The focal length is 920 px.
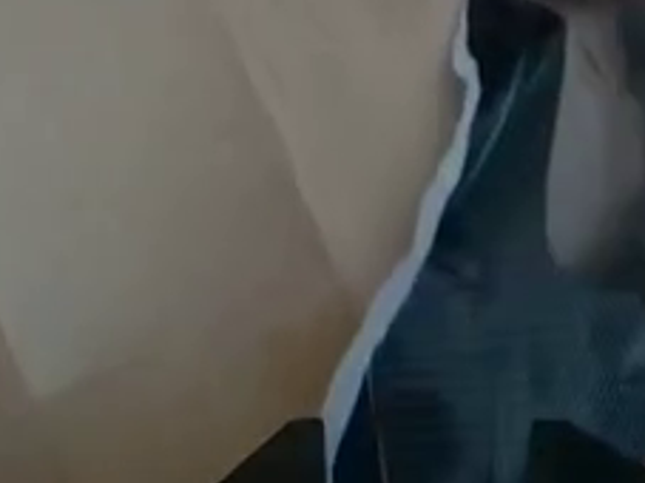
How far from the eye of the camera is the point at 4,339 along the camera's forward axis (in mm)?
117

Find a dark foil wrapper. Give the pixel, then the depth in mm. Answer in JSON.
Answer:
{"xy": [575, 265], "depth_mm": 124}

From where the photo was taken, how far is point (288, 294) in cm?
12.1

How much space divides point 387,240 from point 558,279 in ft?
0.08

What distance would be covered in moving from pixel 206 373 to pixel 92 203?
27 millimetres

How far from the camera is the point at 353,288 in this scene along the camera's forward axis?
4.80 inches

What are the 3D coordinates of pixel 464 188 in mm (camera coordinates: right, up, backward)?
(19, 7, -124)

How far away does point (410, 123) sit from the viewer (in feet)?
0.41

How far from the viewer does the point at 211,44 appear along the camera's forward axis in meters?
0.13

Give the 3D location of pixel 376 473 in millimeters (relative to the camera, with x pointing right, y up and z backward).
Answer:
(7, -30, -117)

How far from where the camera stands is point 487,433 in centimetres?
11.9

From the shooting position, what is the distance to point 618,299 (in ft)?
0.41

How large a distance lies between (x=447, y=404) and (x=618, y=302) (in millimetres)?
28

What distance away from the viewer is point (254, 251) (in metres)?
0.12

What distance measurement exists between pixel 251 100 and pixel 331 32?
15 mm
